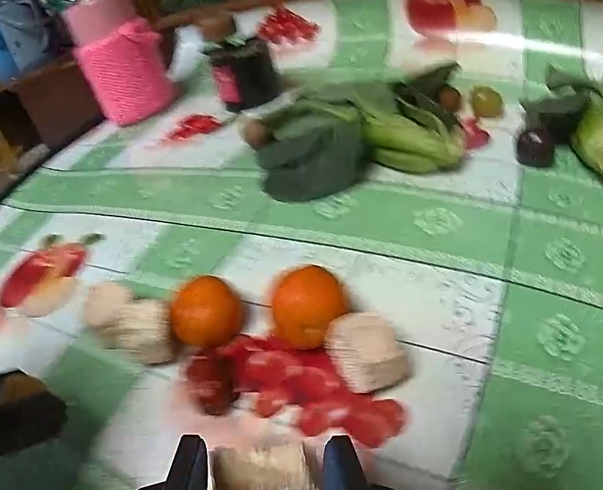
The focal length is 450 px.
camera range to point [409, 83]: 0.29 m
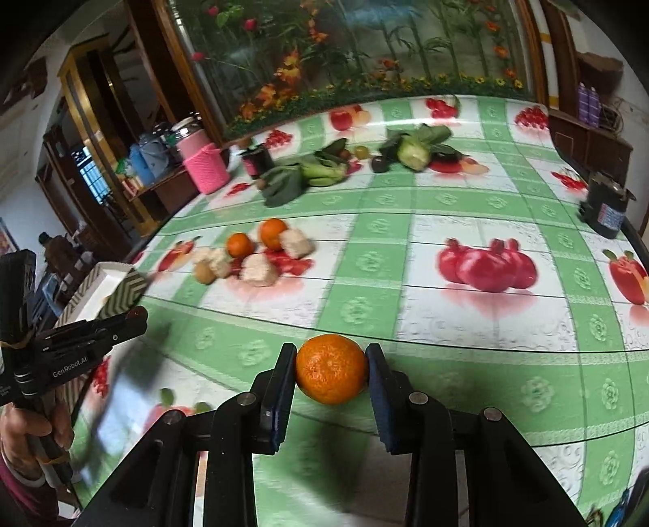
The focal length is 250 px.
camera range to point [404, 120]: 0.39 m
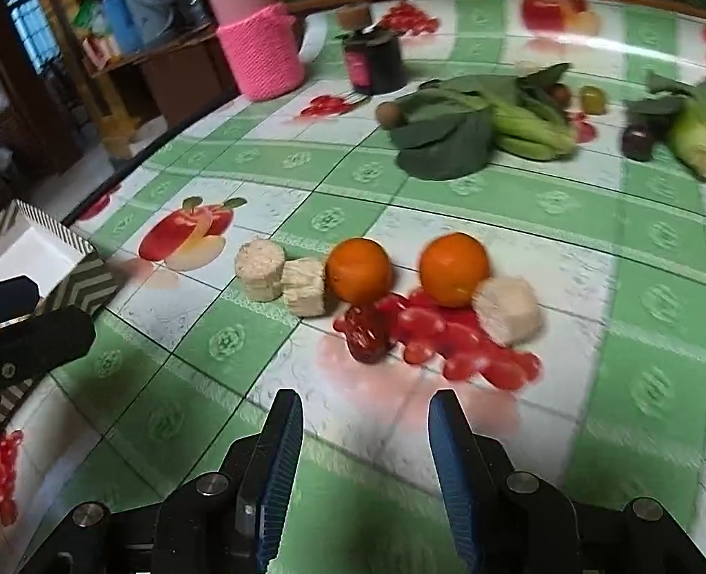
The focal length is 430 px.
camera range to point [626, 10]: 0.30 m
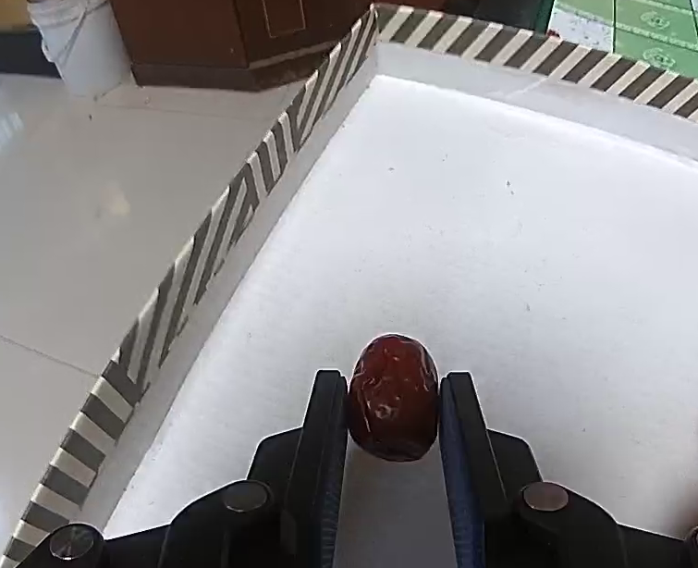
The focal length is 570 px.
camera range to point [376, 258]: 0.19 m
